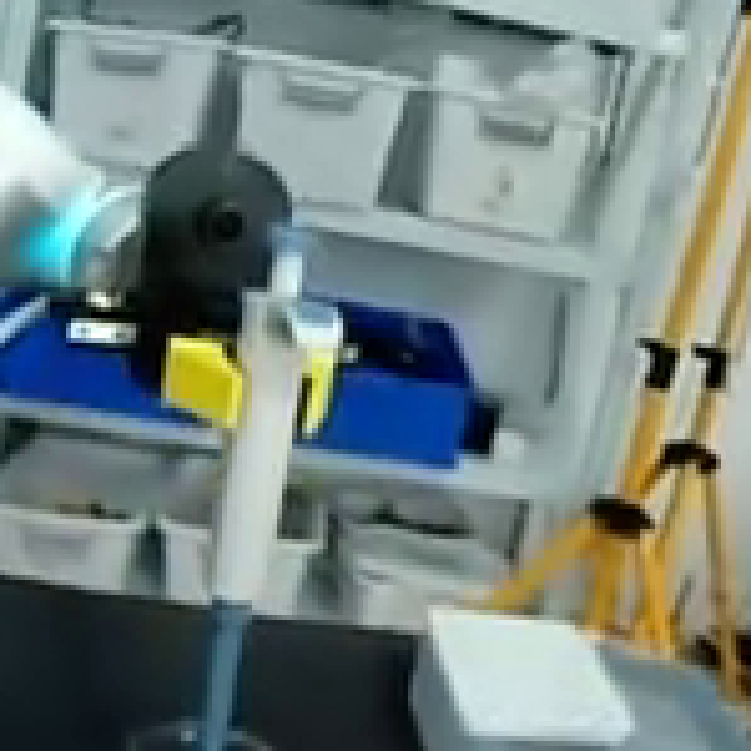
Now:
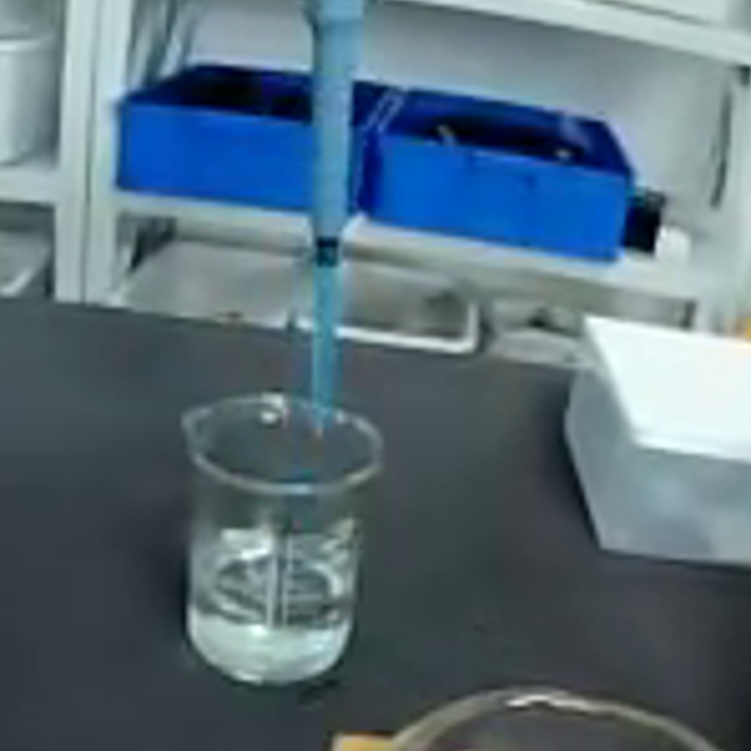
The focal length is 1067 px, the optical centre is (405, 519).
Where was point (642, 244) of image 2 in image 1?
[480, 445]
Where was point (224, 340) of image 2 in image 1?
[121, 613]
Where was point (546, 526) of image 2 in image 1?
out of view
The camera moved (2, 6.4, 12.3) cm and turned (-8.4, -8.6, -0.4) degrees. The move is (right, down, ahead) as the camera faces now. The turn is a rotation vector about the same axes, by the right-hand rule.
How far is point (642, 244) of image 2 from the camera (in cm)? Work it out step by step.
In image 1: (480, 445)
Lens distortion: too large to triangulate
Depth by eye ≈ 180.7 cm
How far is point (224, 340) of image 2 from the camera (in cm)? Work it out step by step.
In image 1: (121, 613)
Lens distortion: too large to triangulate
Depth by eye ≈ 62.6 cm
